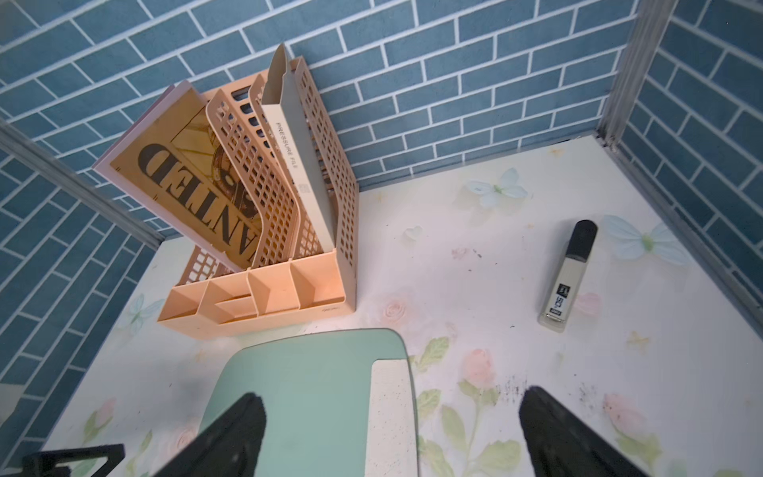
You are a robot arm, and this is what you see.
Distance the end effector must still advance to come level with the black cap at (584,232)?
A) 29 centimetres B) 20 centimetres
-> A
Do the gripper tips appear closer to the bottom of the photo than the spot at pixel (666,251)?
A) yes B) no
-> A
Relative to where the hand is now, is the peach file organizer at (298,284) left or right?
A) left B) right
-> A
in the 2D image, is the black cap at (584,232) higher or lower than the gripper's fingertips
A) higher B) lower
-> A
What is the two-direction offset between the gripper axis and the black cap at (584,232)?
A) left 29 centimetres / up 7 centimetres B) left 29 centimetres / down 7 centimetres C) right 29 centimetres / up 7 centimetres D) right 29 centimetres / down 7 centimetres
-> D
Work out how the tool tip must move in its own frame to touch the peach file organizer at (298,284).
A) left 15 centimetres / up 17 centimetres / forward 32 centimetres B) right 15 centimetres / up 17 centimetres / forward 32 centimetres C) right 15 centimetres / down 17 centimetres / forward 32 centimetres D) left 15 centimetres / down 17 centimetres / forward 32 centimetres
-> D
